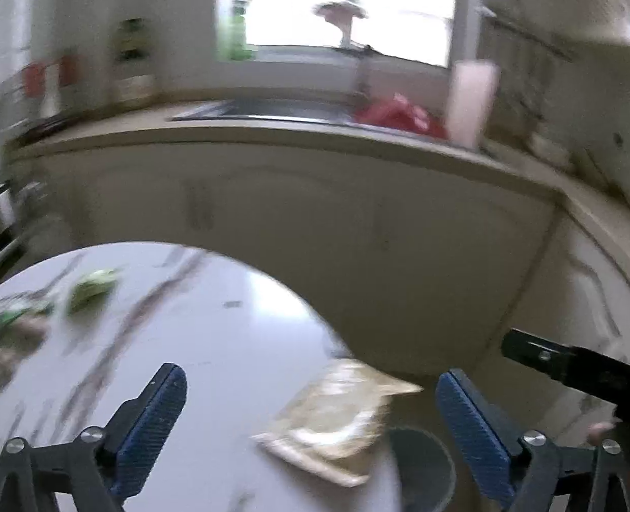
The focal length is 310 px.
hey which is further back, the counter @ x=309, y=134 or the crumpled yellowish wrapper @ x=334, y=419 the counter
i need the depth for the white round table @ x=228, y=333 28.6 centimeters
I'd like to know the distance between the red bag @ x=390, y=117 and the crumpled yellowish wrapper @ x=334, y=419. 76.6 centimeters
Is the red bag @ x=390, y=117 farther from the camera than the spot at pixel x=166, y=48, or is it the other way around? the spot at pixel x=166, y=48
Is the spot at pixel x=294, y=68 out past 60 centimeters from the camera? yes
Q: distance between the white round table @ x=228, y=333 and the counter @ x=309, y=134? 47.9 centimeters
